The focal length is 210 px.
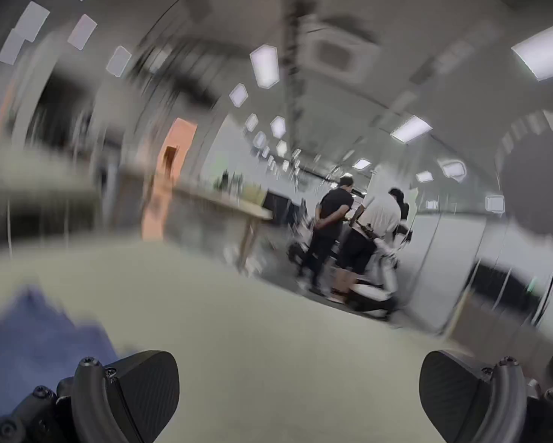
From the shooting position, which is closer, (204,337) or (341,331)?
(204,337)

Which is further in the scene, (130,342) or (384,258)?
(384,258)

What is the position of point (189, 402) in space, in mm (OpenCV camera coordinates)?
(-183, 340, 294)

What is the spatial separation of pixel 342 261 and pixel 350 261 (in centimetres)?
10.8

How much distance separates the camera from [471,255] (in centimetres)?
193.3

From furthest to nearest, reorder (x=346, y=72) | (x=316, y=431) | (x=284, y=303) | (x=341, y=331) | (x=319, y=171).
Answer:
1. (x=319, y=171)
2. (x=346, y=72)
3. (x=284, y=303)
4. (x=341, y=331)
5. (x=316, y=431)

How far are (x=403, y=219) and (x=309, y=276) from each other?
1487 mm

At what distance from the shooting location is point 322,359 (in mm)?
558

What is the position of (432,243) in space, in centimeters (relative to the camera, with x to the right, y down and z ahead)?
(250.4, 29.6, 282.8)

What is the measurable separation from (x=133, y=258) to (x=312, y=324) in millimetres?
955

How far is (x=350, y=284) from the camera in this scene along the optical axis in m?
2.48

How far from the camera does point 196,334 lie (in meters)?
0.54

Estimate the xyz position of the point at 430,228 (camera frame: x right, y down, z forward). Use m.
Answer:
(2.581, 0.045, 2.989)

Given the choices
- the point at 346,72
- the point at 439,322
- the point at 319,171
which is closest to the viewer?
the point at 439,322

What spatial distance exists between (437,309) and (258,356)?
9.767 ft

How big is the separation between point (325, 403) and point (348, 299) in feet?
7.64

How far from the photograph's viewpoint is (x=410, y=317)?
2500 millimetres

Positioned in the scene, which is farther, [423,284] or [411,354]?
[423,284]

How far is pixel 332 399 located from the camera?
379mm

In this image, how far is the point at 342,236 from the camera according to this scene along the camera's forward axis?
2626 mm

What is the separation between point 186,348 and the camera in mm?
466

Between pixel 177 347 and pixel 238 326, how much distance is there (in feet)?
0.81

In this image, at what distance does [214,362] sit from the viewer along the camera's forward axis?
1.457 ft
